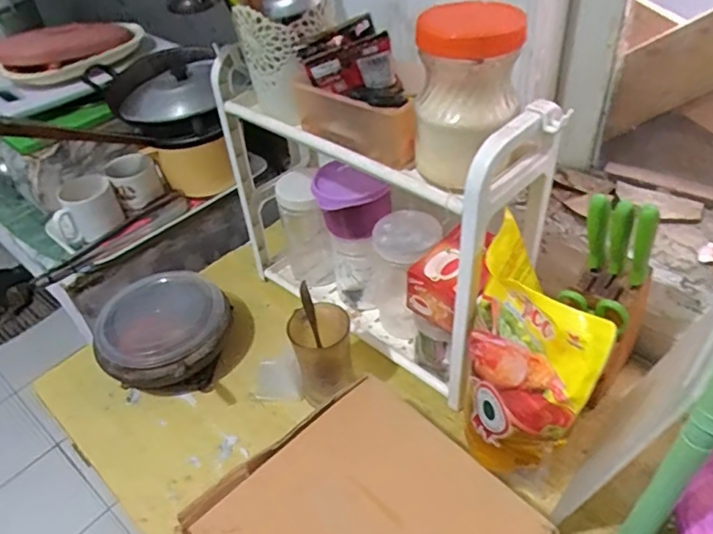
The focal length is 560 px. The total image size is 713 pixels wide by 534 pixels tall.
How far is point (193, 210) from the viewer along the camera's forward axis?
1015 millimetres

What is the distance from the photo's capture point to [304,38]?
0.64 meters

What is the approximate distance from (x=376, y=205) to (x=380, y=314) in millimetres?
202

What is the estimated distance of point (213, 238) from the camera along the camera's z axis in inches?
42.32

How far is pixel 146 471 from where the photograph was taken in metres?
0.70

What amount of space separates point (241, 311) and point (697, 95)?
27.21 inches

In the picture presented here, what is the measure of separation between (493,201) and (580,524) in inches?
14.26

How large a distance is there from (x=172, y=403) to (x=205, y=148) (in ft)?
1.53

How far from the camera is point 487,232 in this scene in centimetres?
53.9

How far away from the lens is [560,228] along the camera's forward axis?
0.78m

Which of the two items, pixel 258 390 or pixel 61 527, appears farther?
pixel 61 527

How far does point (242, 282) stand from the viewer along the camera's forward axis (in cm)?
96.9

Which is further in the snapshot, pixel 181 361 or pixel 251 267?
pixel 251 267

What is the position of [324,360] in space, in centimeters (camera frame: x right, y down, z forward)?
(-3.9, 11.5, 68.5)

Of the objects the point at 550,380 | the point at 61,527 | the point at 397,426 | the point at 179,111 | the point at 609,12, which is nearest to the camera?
the point at 550,380

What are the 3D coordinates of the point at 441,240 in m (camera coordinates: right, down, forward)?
(0.107, -0.034, 0.705)

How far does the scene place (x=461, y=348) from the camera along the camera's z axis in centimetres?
63.3

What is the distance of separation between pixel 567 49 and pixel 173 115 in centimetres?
62.2

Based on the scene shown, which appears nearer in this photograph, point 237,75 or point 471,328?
point 471,328

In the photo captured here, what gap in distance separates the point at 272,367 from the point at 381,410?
0.21 m

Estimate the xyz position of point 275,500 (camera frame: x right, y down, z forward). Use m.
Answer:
(-0.082, 0.237, 0.564)

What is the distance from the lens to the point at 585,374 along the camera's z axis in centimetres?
46.5

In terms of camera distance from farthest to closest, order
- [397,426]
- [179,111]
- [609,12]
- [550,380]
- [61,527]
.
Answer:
[61,527], [179,111], [609,12], [397,426], [550,380]
